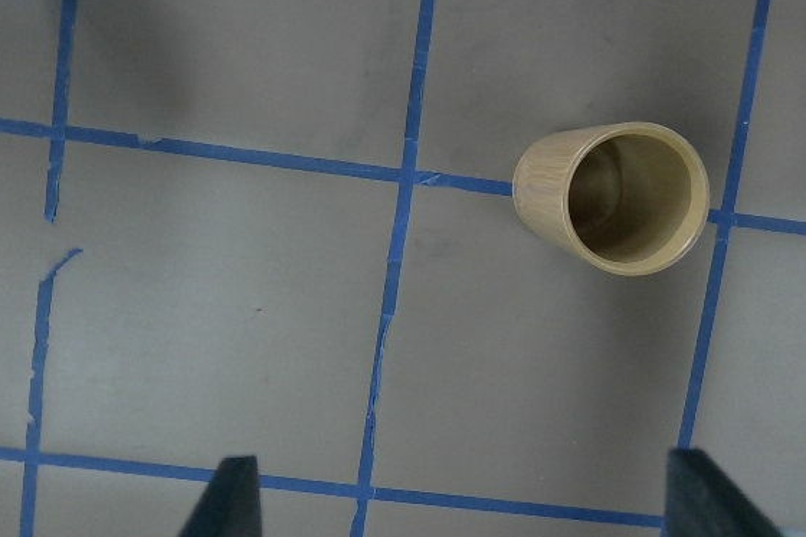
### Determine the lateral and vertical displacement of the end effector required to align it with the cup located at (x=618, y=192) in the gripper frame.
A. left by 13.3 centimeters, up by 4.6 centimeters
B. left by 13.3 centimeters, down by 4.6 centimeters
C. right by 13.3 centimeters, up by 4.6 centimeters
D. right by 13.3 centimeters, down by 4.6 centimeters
C. right by 13.3 centimeters, up by 4.6 centimeters

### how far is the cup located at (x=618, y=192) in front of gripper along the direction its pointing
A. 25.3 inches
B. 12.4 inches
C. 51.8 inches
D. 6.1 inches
B. 12.4 inches

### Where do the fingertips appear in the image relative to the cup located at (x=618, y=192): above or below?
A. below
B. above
A. below

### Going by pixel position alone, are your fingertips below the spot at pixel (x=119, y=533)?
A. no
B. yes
A. no

